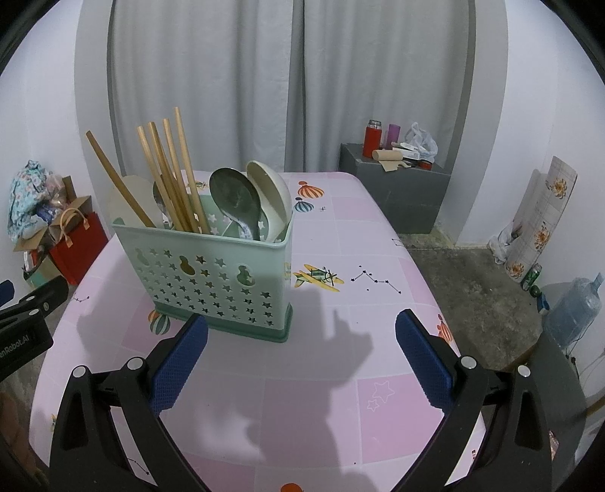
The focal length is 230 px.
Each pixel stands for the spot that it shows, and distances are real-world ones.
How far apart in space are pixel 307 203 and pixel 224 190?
0.329 metres

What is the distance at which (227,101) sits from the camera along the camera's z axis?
967 millimetres

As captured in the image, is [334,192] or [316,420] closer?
[316,420]

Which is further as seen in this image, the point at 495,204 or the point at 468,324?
the point at 495,204

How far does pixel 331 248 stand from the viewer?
1.272ft

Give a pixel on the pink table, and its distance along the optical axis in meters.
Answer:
(321,378), 0.222 meters

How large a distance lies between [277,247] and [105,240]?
56.84 inches

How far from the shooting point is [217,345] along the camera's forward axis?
0.243m

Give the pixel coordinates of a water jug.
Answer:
(574,310)

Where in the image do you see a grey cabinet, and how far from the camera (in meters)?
(397, 197), 1.138 meters

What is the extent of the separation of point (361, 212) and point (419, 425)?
1.352ft

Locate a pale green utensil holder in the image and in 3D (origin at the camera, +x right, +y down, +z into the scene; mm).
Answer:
(212, 287), at (-83, 34, 208)

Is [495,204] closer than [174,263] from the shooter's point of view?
No

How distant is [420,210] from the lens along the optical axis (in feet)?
3.965

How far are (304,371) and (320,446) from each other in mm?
86

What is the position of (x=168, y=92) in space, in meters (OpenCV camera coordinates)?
(-0.697, -0.840, 0.881)

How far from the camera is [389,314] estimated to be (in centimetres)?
28.8

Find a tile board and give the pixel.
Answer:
(540,215)

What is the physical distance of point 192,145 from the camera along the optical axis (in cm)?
109.6

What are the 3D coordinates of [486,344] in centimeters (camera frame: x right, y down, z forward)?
(85.7, 43.1, 76.1)

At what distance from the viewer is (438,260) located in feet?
3.888

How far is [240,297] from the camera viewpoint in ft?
0.690
